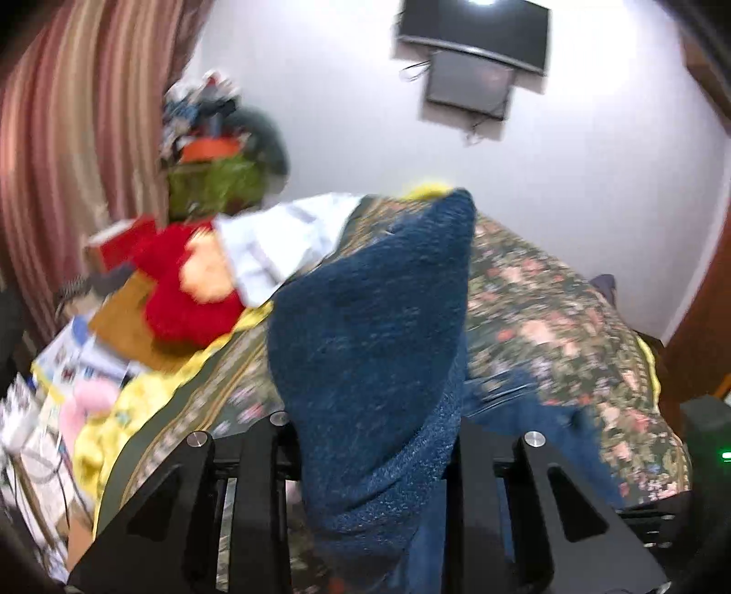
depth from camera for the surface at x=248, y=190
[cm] 140.7 centimeters
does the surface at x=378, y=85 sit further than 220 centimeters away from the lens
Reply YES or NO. NO
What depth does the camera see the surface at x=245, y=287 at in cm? 45.9 centimeters
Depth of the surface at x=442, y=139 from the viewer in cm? 122.3 centimeters
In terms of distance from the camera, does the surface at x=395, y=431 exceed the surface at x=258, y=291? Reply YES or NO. NO
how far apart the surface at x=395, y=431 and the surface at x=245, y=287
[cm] 45.2 centimeters
